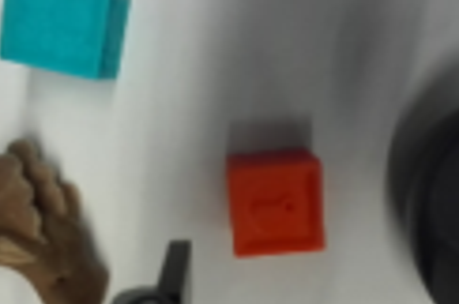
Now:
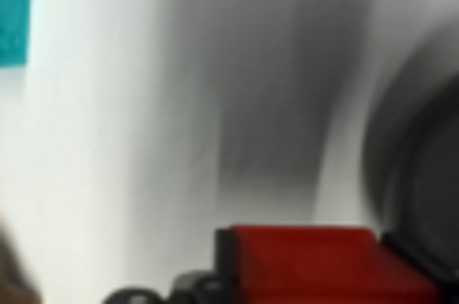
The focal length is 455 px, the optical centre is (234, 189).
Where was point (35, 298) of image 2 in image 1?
[105, 272]
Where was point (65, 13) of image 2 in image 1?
[153, 39]
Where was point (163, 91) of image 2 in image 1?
[226, 105]
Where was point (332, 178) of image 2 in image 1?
[362, 184]
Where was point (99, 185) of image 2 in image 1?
[167, 180]
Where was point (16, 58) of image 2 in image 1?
[113, 72]
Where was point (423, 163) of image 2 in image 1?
[439, 175]
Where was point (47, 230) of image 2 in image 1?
[120, 216]
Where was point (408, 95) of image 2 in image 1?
[428, 118]
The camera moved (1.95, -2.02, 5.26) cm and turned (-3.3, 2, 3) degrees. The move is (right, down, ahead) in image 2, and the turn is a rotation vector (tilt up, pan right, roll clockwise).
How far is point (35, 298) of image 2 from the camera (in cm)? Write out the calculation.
In image 1: (105, 272)
Lens distortion: small
With the camera's turn undone = (105, 272) rotated by (3.3, -2, -3) degrees = (93, 253)
Shift in x = 93 − 35 = 58 px
Pixels from centre = 93 − 234 = -141 px
Depth = (focal length × move right − pixels from centre × move ahead) / shift = (455 × 1.95 − (-141) × 5.26) / 58 = (887.25 − (-741.66)) / 58 = 1628.91 / 58 = 28.1 cm
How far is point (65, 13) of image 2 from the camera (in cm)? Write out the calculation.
In image 1: (153, 39)
Lens distortion: small
With the camera's turn undone = (153, 39) rotated by (3.3, -2, -3) degrees = (126, 13)
Shift in x = 126 − 65 = 61 px
Pixels from centre = 126 − 234 = -108 px
Depth = (focal length × move right − pixels from centre × move ahead) / shift = (455 × 1.95 − (-108) × 5.26) / 61 = (887.25 − (-568.08)) / 61 = 1455.33 / 61 = 23.9 cm
